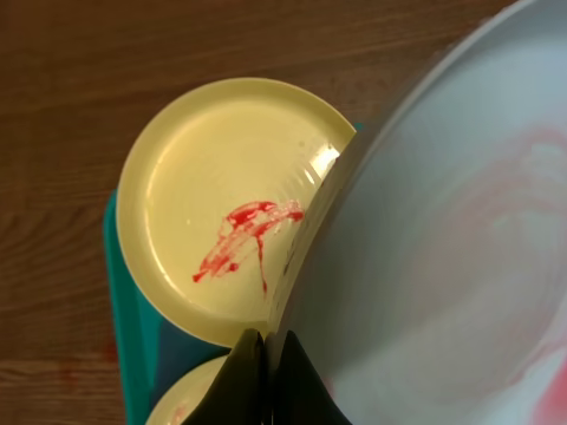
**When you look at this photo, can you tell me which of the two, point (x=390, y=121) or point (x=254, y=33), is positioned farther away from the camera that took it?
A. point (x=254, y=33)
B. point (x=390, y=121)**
A

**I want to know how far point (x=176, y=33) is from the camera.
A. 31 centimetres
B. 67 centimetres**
A

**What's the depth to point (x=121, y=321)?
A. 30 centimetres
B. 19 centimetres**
A

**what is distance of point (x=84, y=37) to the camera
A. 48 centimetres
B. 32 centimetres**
B

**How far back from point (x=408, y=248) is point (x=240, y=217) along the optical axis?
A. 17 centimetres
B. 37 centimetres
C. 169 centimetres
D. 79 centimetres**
A

